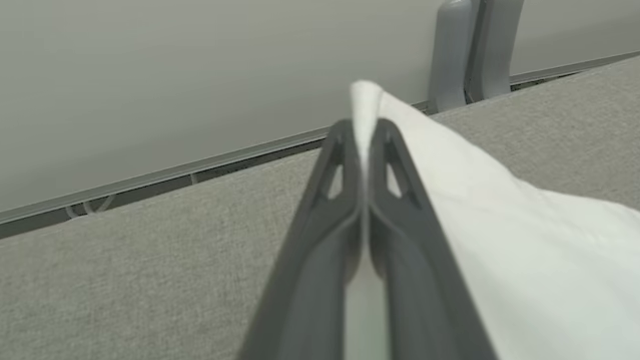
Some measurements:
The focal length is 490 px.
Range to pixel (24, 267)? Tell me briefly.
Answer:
It's about 9.4 in away.
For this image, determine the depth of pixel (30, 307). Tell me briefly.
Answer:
Somewhere near 8.9 in.
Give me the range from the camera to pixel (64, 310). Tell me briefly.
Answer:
Maybe 8.7 in.
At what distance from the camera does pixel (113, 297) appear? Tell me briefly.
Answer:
It's roughly 8.7 in from the lens.
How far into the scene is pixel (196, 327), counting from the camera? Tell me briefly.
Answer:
Close to 8.2 in.
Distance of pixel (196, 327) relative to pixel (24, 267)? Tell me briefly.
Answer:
Looks like 3.6 in.
